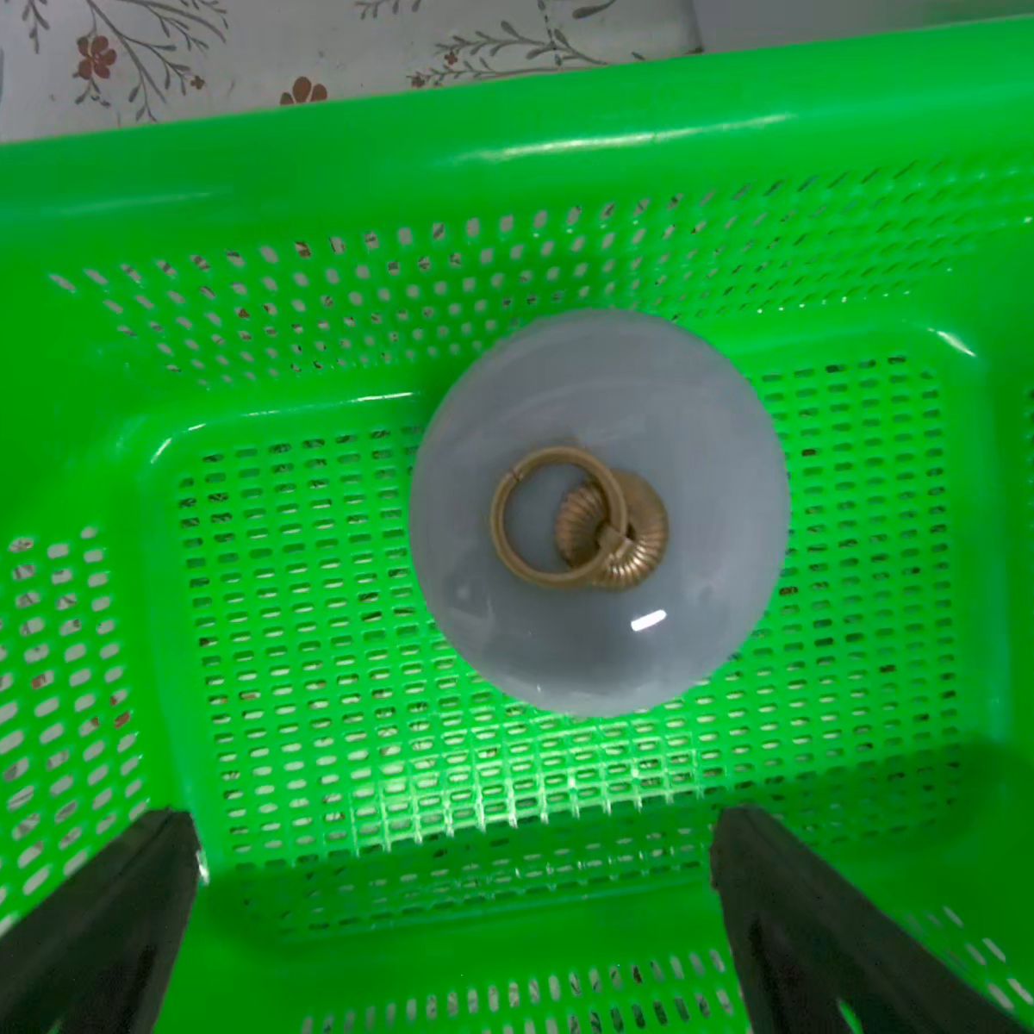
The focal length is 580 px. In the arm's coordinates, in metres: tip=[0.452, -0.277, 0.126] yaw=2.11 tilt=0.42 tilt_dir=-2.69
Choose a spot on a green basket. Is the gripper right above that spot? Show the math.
Green basket: pixel (75, 385)
Going straight down, the gripper lands at: (458, 644)
Offset right in the image ~ -0.102 m
Offset up in the image ~ 0.080 m
Image right, in the arm's axes = (cos(yaw), sin(yaw)) = (cos(2.11), sin(2.11)) = (-0.513, 0.858)
Image up, in the arm's axes = (-sin(yaw), cos(yaw)) = (-0.858, -0.513)
Move = offset right * image right + offset up * image up = -0.102 * (-0.513, 0.858) + 0.080 * (-0.858, -0.513) = (-0.016, -0.129) m
Goal = tip + move = (0.452, -0.277) + (-0.016, -0.129) = (0.436, -0.406) m
Length of the move = sqrt((-0.016)**2 + (-0.129)**2) = 0.130 m
Lined up (within 0.02 m)? 0.130 >= 0.02, so no
